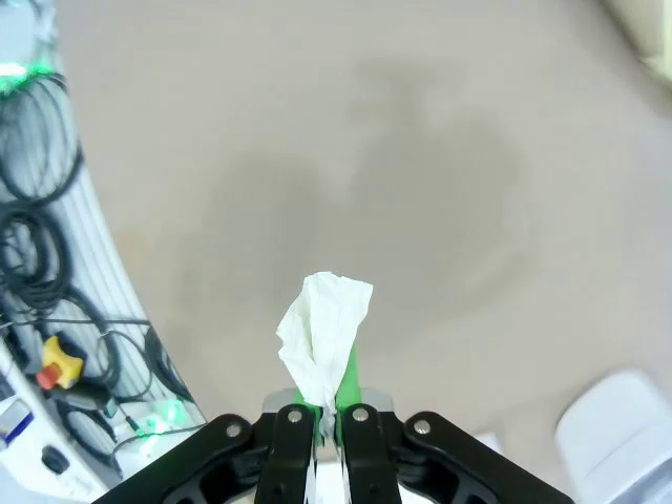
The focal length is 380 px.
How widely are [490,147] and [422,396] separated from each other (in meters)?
0.245

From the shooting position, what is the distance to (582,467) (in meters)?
0.284

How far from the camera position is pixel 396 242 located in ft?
1.021

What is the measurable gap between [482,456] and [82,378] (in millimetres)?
774

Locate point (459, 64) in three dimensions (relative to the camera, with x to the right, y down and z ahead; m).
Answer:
(0.094, -0.151, 0.255)

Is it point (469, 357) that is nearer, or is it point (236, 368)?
point (469, 357)

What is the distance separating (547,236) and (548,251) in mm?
14

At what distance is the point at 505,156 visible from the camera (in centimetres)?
27.5

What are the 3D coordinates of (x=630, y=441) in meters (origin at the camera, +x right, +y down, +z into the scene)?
(0.271, 0.165, 0.246)

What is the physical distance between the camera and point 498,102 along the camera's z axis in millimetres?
261

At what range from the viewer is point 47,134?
18.23 inches

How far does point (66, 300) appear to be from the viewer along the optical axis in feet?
1.819

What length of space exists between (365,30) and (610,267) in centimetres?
29.9

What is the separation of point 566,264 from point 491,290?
0.245 feet

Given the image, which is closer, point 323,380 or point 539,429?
point 323,380

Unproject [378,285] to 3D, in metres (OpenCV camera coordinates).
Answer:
(0.036, 0.020, 0.327)

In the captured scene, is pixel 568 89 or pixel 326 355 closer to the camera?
pixel 326 355

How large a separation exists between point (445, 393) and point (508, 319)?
0.326ft

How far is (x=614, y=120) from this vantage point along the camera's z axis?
0.812 feet

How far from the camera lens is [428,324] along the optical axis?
33.4 cm

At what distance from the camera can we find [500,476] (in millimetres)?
73

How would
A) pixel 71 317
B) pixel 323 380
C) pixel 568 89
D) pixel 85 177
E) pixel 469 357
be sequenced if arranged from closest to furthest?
pixel 323 380, pixel 568 89, pixel 469 357, pixel 85 177, pixel 71 317

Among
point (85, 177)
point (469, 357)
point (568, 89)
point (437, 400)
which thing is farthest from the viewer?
point (85, 177)
